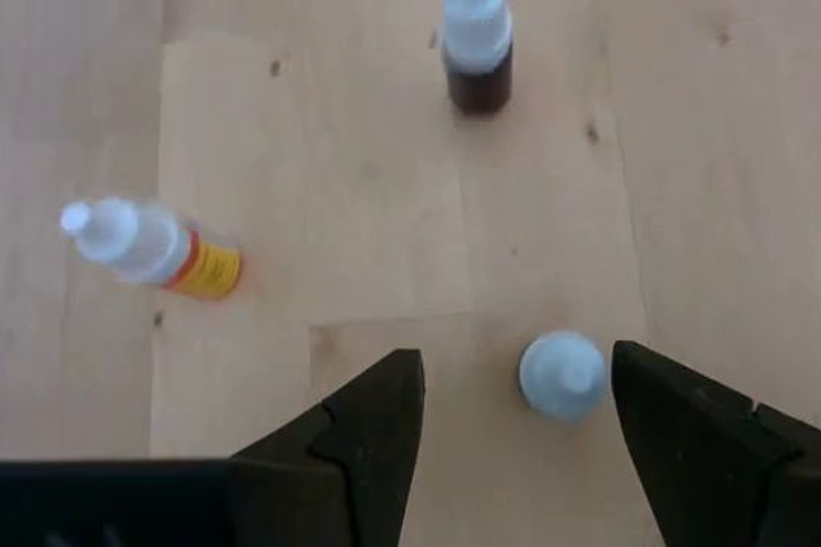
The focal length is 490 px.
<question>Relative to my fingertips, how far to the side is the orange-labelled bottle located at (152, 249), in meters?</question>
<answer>It comes to 0.078 m to the left.</answer>
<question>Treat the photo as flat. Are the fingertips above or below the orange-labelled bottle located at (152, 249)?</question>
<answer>In the photo, the fingertips are below the orange-labelled bottle located at (152, 249).</answer>
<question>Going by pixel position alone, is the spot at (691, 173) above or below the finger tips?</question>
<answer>In the image, the spot at (691, 173) is above the finger tips.</answer>
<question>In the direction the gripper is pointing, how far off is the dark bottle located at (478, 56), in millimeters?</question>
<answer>I'd say 32 mm.</answer>
